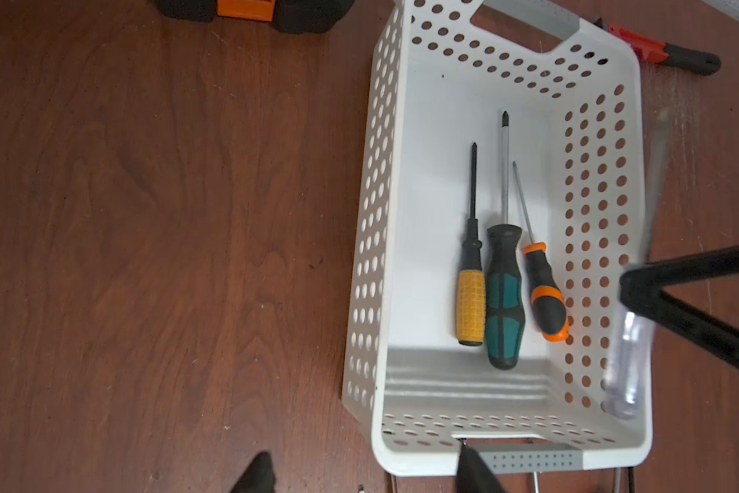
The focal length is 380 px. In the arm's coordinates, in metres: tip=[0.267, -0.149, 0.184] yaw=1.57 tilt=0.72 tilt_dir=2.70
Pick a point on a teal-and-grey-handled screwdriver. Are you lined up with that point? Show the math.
Teal-and-grey-handled screwdriver: at (505, 315)
Spot straight below the gripper: (273, 376)
Error right in the image: about 0.169 m
Error up in the image: about 0.037 m
Image right, in the arm's axes = (cos(yaw), sin(yaw)) = (cos(1.57), sin(1.57)) = (0.001, 1.000)
Image up, in the arm's axes = (-sin(yaw), cos(yaw)) = (-1.000, 0.001)
Move = error right * image right + error up * image up = 0.169 * (0.001, 1.000) + 0.037 * (-1.000, 0.001) = (-0.037, 0.169) m
New position = tip + move = (0.267, -0.149) + (-0.037, 0.169) = (0.230, 0.020) m
Length of the move = sqrt((-0.037)^2 + 0.169^2) = 0.173 m
Lined up (within 0.02 m)? 0.173 >= 0.02, so no
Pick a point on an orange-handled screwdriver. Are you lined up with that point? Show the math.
Orange-handled screwdriver: at (546, 297)
Spot straight below the gripper: (273, 376)
Error right in the image: about 0.218 m
Error up in the image: about 0.051 m
Image right, in the arm's axes = (cos(yaw), sin(yaw)) = (cos(1.57), sin(1.57)) = (0.001, 1.000)
Image up, in the arm's axes = (-sin(yaw), cos(yaw)) = (-1.000, 0.001)
Move = error right * image right + error up * image up = 0.218 * (0.001, 1.000) + 0.051 * (-1.000, 0.001) = (-0.051, 0.218) m
New position = tip + move = (0.267, -0.149) + (-0.051, 0.218) = (0.216, 0.069) m
Length of the move = sqrt((-0.051)^2 + 0.218^2) = 0.224 m
Lined up (within 0.02 m)? 0.224 >= 0.02, so no
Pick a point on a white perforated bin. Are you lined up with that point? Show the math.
White perforated bin: at (427, 394)
Spot straight below the gripper: (273, 376)
Error right in the image: about 0.117 m
Error up in the image: about -0.019 m
Image right, in the arm's axes = (cos(yaw), sin(yaw)) = (cos(1.57), sin(1.57)) = (0.001, 1.000)
Image up, in the arm's axes = (-sin(yaw), cos(yaw)) = (-1.000, 0.001)
Move = error right * image right + error up * image up = 0.117 * (0.001, 1.000) + (-0.019) * (-1.000, 0.001) = (0.019, 0.117) m
New position = tip + move = (0.267, -0.149) + (0.019, 0.117) = (0.286, -0.032) m
Length of the move = sqrt(0.019^2 + 0.117^2) = 0.119 m
Lined up (within 0.02 m)? 0.119 >= 0.02, so no
